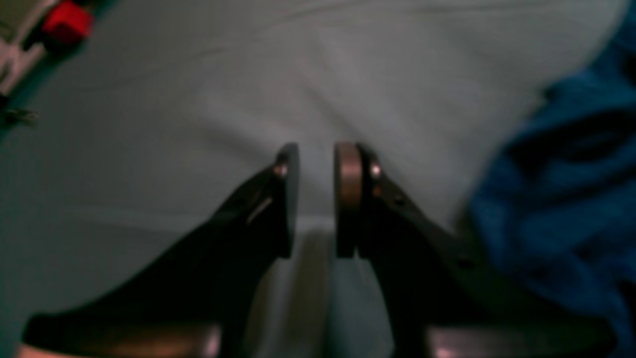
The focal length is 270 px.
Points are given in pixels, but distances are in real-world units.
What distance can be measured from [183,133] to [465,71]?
0.621 feet

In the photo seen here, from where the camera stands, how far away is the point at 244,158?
17.5 cm

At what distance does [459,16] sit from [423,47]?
0.025m

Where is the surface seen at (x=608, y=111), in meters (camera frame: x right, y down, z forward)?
(0.121, -0.030, 0.112)

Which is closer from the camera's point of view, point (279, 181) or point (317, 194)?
point (279, 181)

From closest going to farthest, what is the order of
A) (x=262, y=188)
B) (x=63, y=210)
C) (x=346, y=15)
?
1. (x=262, y=188)
2. (x=346, y=15)
3. (x=63, y=210)

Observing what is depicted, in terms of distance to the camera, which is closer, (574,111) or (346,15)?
(574,111)

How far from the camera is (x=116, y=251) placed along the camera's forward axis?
0.197m

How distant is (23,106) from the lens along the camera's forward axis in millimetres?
301

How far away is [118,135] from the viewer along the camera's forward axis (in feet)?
0.744

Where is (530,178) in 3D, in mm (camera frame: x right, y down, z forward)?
(90, -2, 117)

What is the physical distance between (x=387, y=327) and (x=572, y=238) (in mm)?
84

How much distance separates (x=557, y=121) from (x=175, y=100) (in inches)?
9.53

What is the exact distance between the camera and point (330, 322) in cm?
13.3

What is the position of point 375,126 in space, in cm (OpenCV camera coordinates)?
(2.9, -3.1, 14.9)

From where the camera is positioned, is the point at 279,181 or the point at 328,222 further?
the point at 328,222

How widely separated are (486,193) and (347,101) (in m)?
0.088

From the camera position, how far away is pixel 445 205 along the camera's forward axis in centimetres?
12.8

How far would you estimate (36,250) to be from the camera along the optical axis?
231 millimetres

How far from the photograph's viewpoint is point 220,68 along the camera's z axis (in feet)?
0.664

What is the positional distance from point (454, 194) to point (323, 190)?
0.218 ft

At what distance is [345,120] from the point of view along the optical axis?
157mm

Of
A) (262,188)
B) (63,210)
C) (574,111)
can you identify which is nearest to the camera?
(262,188)
